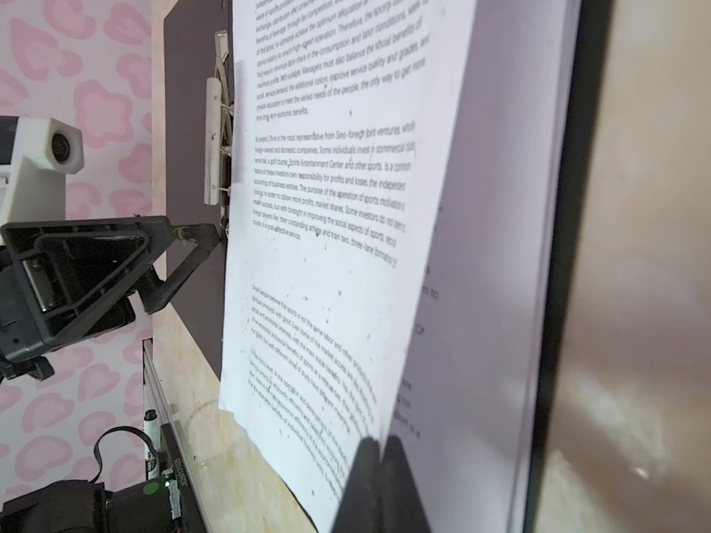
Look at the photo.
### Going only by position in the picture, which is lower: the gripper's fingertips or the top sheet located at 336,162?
the gripper's fingertips

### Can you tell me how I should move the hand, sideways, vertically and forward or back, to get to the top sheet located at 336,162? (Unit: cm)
left: 1.5, up: 4.3 and forward: 9.3

